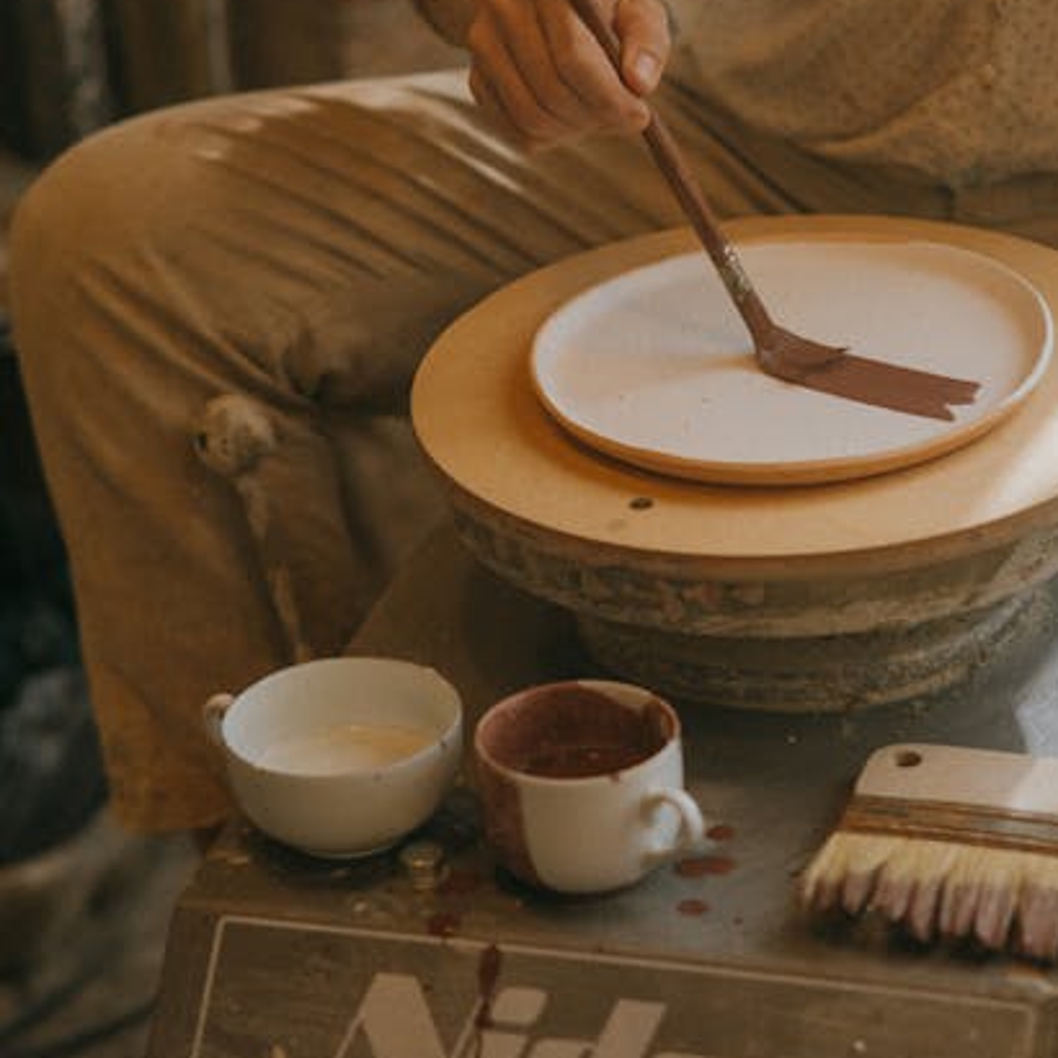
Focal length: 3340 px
Measured in 3D, the distance from the pottery wheel seen at x=801, y=543 to the wooden brush handle seen at x=612, y=52 is 0.25 m.
Straight-line distance, the wide flat brush seen at x=989, y=850 to the white ceramic plate seen at x=757, y=424: 0.21 m.
The camera is separated from the white ceramic plate seen at x=757, y=424 by 1.37 m.
